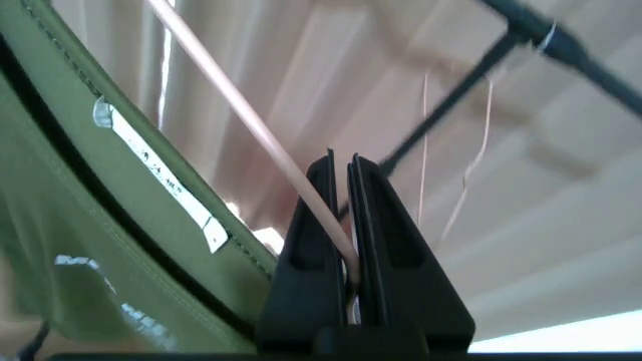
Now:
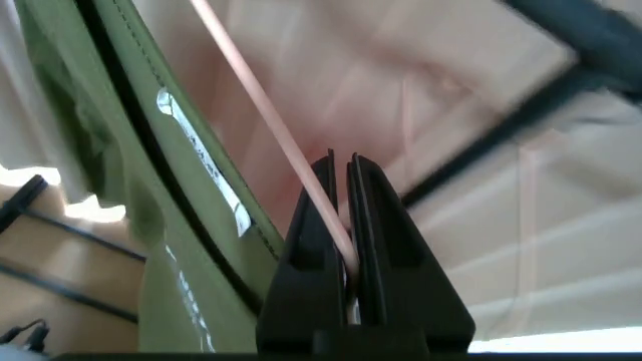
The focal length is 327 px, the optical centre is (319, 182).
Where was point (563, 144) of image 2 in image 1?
[535, 131]
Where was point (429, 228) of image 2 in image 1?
[431, 214]
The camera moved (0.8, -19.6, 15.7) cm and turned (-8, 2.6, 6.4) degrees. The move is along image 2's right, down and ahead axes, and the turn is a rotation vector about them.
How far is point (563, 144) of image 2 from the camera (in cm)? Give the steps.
Same point in image 1: (535, 131)
Lens distortion: small
Corrected for the turn = (535, 131) rotated by (8, -2.6, -6.4) degrees = (512, 62)
Shift in y = 62 - 144 = -82 px
Pixels from centre = 62 - 182 = -120 px
Depth = (focal length · move down - pixels from centre · move ahead) / shift = (327 · (-19.6) - (-120) · 15.7) / (-82) = (-6409.2 - (-1884)) / (-82) = -4525.2 / (-82) = 55.2 cm
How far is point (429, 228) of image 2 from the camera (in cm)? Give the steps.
Same point in image 1: (431, 214)
Lens distortion: small
Corrected for the turn = (431, 214) rotated by (8, -2.6, -6.4) degrees = (415, 157)
Shift in y = 157 - 228 = -71 px
Pixels from centre = 157 - 182 = -25 px
Depth = (focal length · move down - pixels from centre · move ahead) / shift = (327 · (-19.6) - (-25) · 15.7) / (-71) = (-6409.2 - (-392.5)) / (-71) = -6016.7 / (-71) = 84.7 cm
